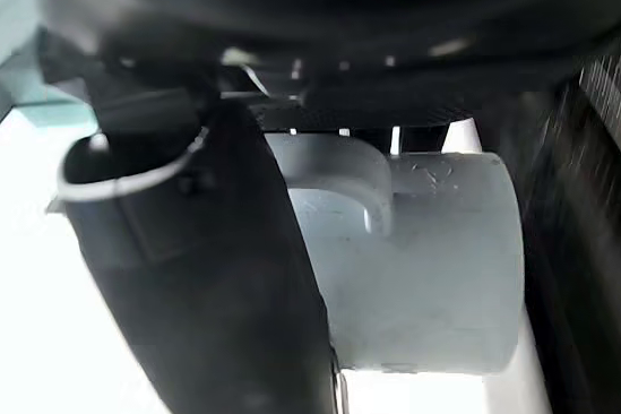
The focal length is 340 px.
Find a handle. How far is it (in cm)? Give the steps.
Position in the image: (343, 177)
Edge pixels: (291, 146), (392, 201)
Size in pixels = √((392 − 291)² + (201 − 146)²) = 115 px
Physical size ≈ 3.1 cm
Distance = focal length × physical size ÷ size in pixels = 340 × 3.1 ÷ 115 = 9.2 cm
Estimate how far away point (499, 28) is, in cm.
4.9
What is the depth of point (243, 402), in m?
0.07
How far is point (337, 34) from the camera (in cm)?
4.6
